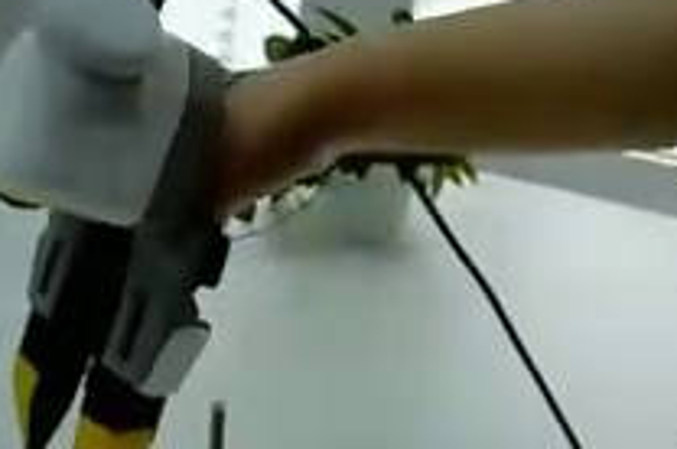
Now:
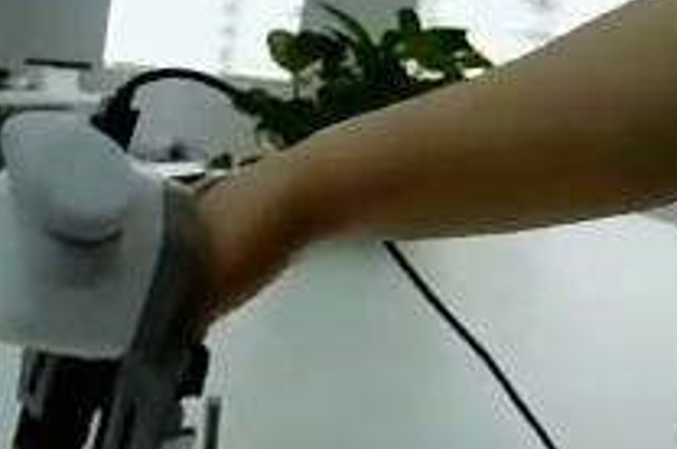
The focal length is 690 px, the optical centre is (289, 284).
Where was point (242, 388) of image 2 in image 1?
[248, 392]
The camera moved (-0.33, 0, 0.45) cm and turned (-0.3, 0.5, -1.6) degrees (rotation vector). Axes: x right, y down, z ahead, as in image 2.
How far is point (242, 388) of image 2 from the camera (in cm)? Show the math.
Same point in image 1: (248, 392)
Lens distortion: small
Without the rotation = (248, 392) rotated by (0.3, -0.5, 1.6) degrees = (239, 387)
Parallax in x = 239 − 242 = -3 px, too small to triangulate
Depth by eye ≈ 53.6 cm
